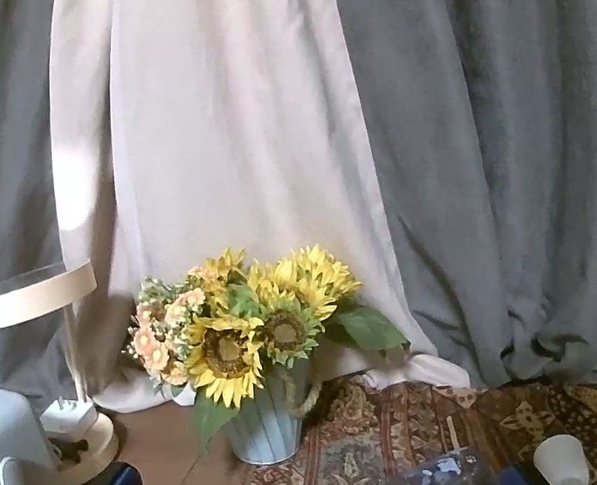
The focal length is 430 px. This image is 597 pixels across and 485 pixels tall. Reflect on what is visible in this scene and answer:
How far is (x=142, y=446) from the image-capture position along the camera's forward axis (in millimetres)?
582

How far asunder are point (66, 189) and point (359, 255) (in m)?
0.470

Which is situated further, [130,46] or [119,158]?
[119,158]

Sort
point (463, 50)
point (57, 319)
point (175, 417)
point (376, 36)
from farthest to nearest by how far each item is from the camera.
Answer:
point (57, 319)
point (175, 417)
point (376, 36)
point (463, 50)

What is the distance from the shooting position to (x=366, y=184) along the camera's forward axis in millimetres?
629

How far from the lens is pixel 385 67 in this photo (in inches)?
21.52

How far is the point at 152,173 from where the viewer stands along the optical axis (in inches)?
23.32

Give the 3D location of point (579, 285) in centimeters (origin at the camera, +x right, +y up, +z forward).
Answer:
(37.8, -3.9, 49.5)

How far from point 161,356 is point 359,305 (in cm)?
28.8

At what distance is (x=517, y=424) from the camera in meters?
0.555

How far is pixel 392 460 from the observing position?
513mm

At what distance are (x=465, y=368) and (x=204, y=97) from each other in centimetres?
56.9

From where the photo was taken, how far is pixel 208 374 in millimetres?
426

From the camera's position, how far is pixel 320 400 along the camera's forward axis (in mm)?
646

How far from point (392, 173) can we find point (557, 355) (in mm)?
375

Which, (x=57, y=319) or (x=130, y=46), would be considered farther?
(x=57, y=319)

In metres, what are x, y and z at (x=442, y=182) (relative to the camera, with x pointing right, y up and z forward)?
(0.181, 0.082, 0.531)

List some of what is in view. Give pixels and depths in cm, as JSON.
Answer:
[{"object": "plain white cup", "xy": [560, 462], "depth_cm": 38.6}]
